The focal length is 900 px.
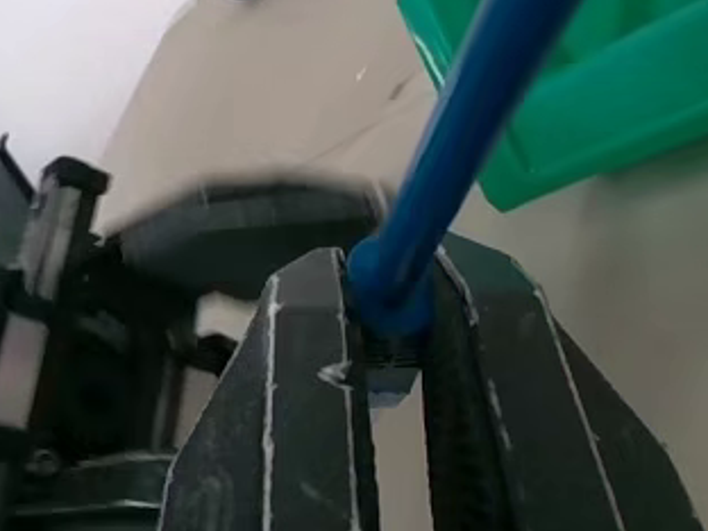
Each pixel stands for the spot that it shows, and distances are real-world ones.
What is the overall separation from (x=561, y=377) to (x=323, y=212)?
78 mm

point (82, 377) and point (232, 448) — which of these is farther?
point (82, 377)

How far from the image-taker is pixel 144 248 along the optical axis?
17.3 centimetres

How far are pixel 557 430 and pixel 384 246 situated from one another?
2.2 centimetres

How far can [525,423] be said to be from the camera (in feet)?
0.223

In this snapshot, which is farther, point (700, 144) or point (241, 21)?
point (241, 21)

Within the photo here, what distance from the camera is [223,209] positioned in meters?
0.157

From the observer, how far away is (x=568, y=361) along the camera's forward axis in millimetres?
74

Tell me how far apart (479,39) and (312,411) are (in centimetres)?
3.0

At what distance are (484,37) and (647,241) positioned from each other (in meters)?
0.182

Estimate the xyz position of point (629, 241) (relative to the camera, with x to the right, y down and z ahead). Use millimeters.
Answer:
(70, -7, 234)

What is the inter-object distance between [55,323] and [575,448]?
12.1 centimetres

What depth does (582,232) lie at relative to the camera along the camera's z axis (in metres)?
0.250

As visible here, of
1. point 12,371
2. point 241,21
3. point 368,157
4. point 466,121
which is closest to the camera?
point 466,121

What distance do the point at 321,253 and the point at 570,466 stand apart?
0.034 meters

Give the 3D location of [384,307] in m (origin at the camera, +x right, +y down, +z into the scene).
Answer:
(0.003, 0.004, 0.084)

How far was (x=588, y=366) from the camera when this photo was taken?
0.075 metres

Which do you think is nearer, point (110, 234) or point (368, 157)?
point (110, 234)

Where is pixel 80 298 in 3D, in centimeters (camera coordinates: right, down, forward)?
(-5.3, 0.6, 17.1)

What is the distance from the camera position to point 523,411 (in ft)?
0.227

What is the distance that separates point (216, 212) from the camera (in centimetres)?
15.7

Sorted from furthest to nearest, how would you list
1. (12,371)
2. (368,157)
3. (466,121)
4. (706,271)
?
(368,157) > (706,271) > (12,371) > (466,121)

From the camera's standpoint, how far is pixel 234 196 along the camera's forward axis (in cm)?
15.6
